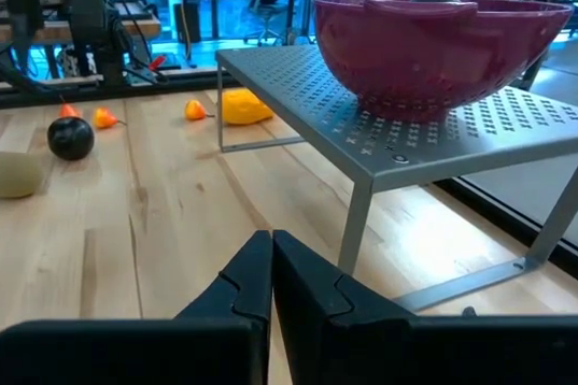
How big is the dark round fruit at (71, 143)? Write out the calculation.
True size: about 5.9 cm
Edges: (71, 116), (71, 160)
Apparent size = 160 - 116 = 44 px
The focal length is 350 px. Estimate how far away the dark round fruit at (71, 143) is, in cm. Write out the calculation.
Depth = focal length * true size / apparent size = 350 * 5.9 / 44 = 46.9 cm
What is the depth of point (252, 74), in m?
0.340
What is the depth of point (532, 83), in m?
3.091
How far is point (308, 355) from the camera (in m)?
0.071
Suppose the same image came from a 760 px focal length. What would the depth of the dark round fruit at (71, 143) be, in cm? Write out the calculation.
Depth = focal length * true size / apparent size = 760 * 5.9 / 44 = 101.9 cm
